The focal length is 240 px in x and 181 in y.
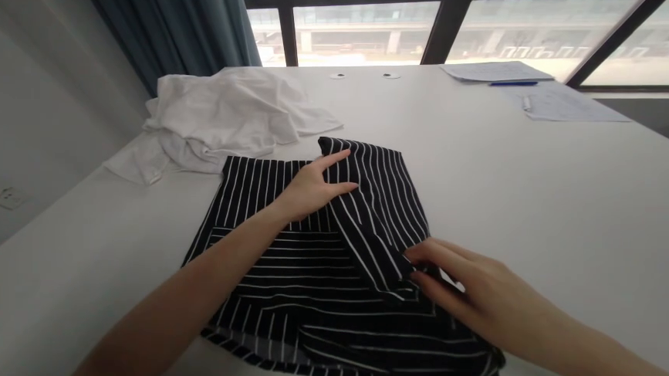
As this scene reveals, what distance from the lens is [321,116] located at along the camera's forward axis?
61.8 cm

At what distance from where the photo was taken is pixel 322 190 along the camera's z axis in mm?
285

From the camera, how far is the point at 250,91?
488 mm

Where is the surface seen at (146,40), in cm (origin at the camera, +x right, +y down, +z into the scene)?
(-90.7, -93.8, 92.7)

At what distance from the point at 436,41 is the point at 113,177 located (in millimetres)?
1532

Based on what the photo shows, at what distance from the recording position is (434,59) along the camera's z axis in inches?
48.23

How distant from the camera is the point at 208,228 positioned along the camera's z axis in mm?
373

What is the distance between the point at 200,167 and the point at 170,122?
0.135 meters

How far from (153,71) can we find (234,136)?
1131mm

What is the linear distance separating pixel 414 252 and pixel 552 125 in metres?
0.658

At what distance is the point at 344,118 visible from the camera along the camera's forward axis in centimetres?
62.2

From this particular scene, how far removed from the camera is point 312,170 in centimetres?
29.8

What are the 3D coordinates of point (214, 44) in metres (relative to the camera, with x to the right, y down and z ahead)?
(-0.582, -0.932, 0.983)

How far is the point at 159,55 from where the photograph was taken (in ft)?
3.292

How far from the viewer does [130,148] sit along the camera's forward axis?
475 millimetres

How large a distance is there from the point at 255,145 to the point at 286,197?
0.286 m

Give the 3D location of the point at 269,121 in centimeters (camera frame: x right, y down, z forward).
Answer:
(-15.4, -20.9, 53.6)
